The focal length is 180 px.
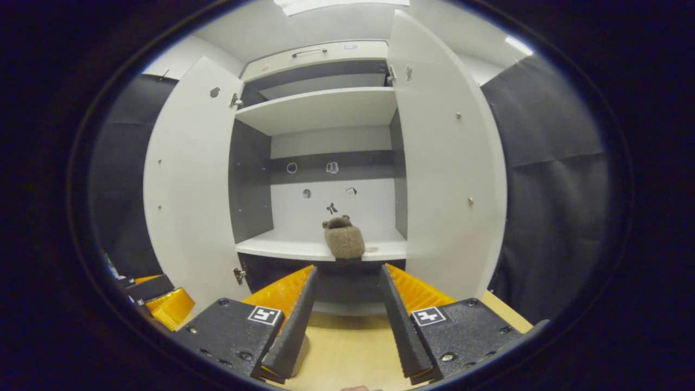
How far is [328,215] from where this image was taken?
25.97 inches

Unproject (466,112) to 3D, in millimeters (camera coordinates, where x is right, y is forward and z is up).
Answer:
(113, 118, 95)

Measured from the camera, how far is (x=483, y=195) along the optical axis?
0.116m

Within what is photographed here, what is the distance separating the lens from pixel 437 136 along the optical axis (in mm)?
191

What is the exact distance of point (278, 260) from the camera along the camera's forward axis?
660 mm

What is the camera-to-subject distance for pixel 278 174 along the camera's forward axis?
2.210 feet

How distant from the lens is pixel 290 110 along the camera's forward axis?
17.49 inches

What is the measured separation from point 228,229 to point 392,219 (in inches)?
21.80

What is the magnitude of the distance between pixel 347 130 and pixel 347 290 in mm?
662

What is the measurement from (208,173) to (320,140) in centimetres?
44.5

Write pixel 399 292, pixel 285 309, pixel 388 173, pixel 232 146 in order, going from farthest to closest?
pixel 388 173
pixel 232 146
pixel 399 292
pixel 285 309

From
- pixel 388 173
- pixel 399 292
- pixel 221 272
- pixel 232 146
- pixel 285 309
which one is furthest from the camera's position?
pixel 388 173

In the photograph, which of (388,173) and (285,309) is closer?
(285,309)

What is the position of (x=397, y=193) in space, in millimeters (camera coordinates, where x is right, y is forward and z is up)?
(168, 585, 26)

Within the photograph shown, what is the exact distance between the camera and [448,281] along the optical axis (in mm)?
166

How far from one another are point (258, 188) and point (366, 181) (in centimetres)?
40.5

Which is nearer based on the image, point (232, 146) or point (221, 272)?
point (221, 272)

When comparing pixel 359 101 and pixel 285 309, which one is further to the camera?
pixel 359 101

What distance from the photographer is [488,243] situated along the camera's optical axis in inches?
4.12

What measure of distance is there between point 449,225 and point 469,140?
0.113 metres

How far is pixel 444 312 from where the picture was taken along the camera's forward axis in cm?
6.1

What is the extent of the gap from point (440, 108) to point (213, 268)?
1.890ft

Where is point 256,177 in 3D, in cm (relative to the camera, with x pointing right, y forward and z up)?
(-34.2, 57.4, 9.4)
